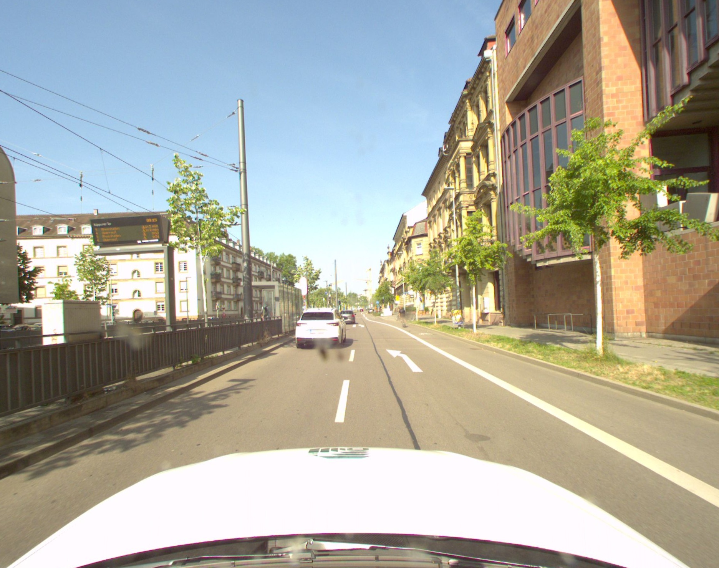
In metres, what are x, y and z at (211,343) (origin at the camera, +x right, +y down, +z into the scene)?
(-3.97, 1.57, 9.56)

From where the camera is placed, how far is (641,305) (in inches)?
532

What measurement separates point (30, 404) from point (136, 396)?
1.83 metres

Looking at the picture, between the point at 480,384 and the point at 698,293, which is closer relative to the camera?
the point at 480,384

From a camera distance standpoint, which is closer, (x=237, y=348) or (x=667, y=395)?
(x=667, y=395)

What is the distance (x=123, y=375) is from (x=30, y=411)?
1638 millimetres

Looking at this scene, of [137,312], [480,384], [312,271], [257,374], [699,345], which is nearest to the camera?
[480,384]

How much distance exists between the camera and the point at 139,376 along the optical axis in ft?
20.6

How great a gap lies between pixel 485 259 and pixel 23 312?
69351mm

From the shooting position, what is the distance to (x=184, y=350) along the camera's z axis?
26.6 feet

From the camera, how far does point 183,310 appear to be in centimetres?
5848

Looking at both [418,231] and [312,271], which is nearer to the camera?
[312,271]

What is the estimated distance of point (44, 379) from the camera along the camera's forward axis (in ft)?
14.4

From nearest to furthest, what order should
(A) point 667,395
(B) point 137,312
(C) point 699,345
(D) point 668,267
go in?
(A) point 667,395, (C) point 699,345, (D) point 668,267, (B) point 137,312

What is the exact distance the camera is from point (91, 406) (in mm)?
4966

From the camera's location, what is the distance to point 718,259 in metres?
10.9

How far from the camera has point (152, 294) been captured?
5729 cm

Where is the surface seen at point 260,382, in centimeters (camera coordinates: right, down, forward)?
(-210, 206, 761)

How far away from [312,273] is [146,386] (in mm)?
24979

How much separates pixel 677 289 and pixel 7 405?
16.1 meters

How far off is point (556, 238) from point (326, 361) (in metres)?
7.54

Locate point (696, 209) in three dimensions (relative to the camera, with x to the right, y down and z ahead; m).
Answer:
(9.56, -2.07, 11.53)

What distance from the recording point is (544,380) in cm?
792
